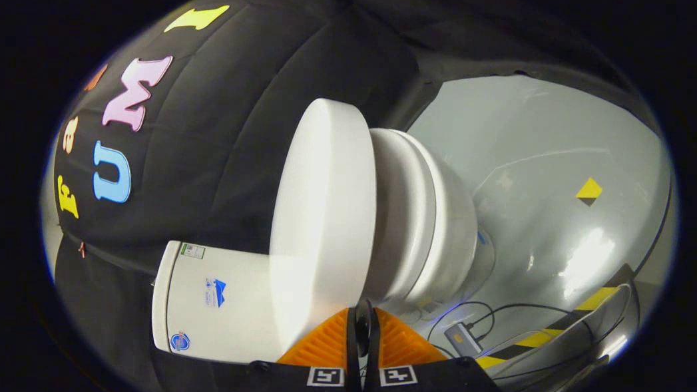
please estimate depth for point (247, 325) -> 32.2 cm
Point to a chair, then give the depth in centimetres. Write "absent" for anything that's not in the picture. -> absent
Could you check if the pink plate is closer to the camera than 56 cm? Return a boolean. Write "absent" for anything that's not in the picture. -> absent
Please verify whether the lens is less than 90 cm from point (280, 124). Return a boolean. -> true
